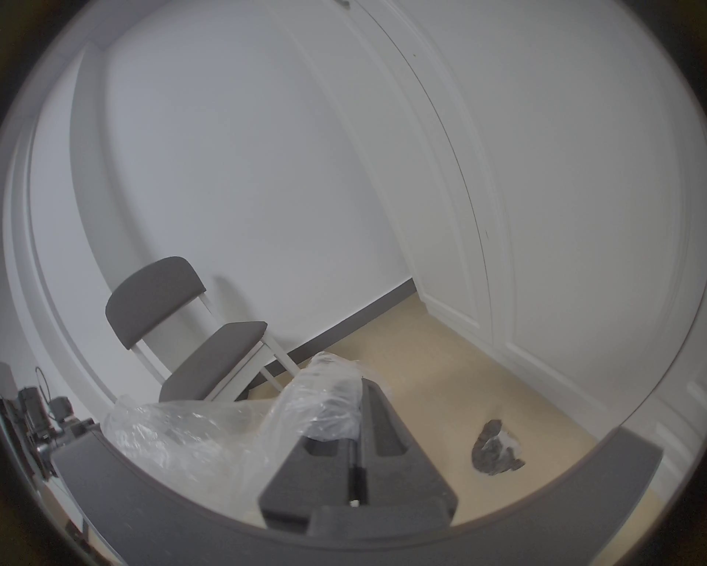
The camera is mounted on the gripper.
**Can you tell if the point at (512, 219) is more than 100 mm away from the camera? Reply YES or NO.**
YES

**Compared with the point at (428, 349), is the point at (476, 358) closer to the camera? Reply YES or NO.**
YES

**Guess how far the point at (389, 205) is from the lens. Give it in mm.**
619 mm

